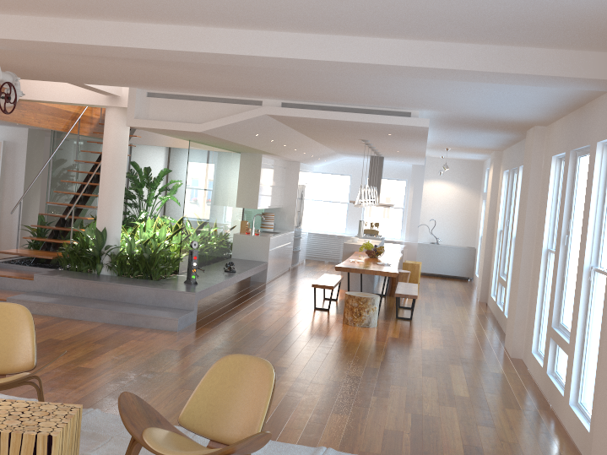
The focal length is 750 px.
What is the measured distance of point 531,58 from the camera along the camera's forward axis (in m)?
4.84

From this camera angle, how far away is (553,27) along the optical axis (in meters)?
4.24

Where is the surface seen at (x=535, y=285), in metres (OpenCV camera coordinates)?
(2.56, 0.64, 8.26)

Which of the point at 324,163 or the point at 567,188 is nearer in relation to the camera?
the point at 567,188

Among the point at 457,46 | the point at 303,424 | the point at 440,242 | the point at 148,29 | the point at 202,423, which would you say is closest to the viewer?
the point at 202,423

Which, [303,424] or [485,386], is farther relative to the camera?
[485,386]

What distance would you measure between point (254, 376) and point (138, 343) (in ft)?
12.1

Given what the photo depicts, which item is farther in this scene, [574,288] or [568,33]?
[574,288]

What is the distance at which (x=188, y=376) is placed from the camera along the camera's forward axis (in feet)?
21.8

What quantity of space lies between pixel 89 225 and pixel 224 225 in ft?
9.81

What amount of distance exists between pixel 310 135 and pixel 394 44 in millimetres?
6118

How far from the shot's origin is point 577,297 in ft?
20.1

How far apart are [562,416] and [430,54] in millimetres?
3307

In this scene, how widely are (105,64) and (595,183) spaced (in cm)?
439

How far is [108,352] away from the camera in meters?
7.25

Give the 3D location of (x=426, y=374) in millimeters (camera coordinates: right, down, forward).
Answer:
(1239, 1475, 7535)

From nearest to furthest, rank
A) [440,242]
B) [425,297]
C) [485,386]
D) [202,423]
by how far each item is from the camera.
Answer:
1. [202,423]
2. [485,386]
3. [425,297]
4. [440,242]

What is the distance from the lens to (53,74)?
26.2 feet

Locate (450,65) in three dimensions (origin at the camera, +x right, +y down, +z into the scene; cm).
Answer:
(97, -107, 492)

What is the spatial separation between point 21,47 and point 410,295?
648 centimetres

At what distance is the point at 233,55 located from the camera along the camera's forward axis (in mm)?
5182

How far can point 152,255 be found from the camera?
978 centimetres

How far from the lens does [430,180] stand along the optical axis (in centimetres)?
1729
